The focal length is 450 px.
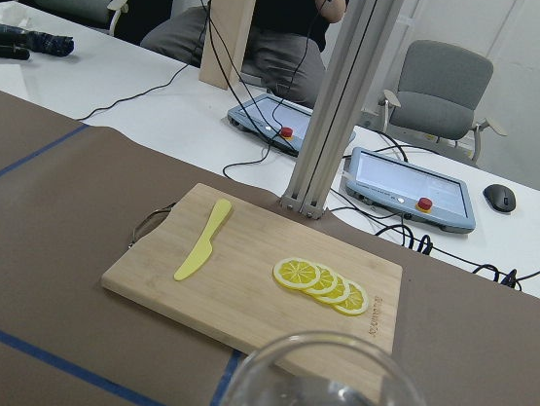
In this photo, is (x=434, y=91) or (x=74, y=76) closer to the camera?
(x=74, y=76)

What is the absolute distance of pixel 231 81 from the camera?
52.90 inches

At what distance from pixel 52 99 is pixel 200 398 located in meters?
0.86

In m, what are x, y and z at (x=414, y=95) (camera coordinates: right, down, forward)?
(0.711, -0.529, 2.210)

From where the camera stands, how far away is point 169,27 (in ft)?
4.94

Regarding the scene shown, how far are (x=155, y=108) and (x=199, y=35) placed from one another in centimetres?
51.2

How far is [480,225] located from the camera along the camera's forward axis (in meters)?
1.05

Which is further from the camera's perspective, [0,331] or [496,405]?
[496,405]

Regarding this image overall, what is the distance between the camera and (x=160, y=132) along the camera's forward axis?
1035 mm

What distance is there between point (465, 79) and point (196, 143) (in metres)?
1.67

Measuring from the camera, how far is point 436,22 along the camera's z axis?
2.26m

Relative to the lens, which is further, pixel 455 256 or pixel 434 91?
pixel 434 91

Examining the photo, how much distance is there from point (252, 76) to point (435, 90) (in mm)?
1115

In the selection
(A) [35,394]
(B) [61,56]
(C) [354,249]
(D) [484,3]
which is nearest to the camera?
(A) [35,394]

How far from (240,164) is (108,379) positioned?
643 millimetres

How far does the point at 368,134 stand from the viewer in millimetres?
1308

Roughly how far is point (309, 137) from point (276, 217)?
0.415 ft

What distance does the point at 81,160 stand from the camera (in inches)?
27.29

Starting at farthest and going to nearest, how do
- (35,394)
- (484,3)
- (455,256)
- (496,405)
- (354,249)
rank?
(484,3), (455,256), (354,249), (496,405), (35,394)

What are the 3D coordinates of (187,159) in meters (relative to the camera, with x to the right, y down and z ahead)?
(-0.179, -0.095, 0.975)

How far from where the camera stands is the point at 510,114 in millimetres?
2384

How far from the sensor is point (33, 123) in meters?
0.74

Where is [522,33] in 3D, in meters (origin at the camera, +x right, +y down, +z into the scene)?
(1.240, -0.831, 2.180)
